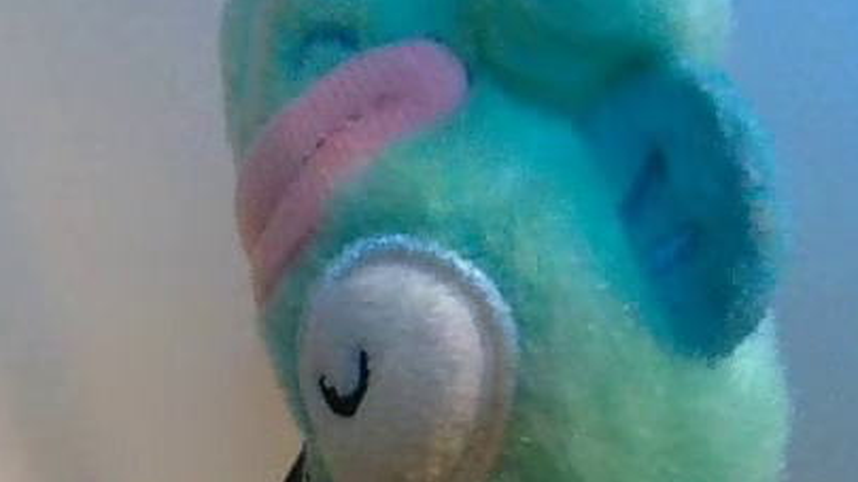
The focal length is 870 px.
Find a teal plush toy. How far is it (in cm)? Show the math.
Location: (506, 281)
Edge pixels: (258, 310), (779, 250)
Size in pixels = √((779 − 258)² + (310 − 250)²) = 524 px
Physical size ≈ 3.9 cm
Depth = focal length × physical size ÷ size in pixels = 870 × 3.9 ÷ 524 = 6.5 cm
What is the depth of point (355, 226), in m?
0.065
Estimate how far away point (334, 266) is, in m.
0.064
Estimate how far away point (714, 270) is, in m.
0.057
